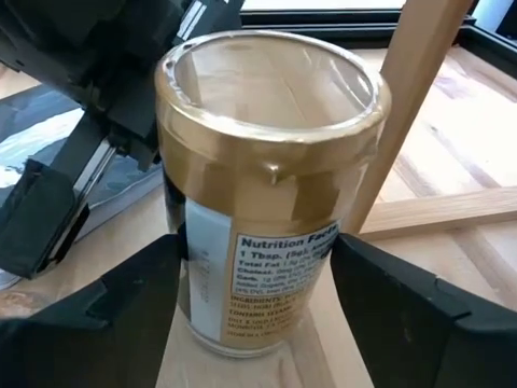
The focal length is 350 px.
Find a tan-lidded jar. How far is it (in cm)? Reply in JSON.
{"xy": [273, 101], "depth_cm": 9.0}
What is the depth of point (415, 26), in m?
0.120
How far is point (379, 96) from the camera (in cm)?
8.1
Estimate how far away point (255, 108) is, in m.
0.088
